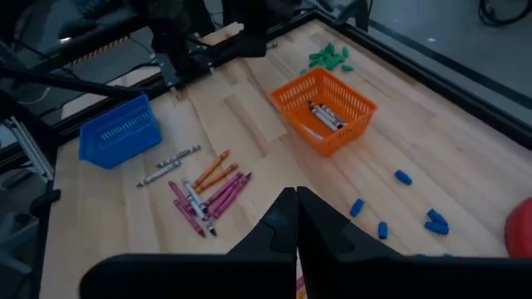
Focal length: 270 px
(1) If this photo were flipped left-to-right, on which side would the grey crayon at pixel column 176, row 164 appear, left or right?
Solution: Right
(2) If you faced the camera, which of your ears, right or left, would be farther from the grey crayon at pixel column 176, row 164?
Solution: Left
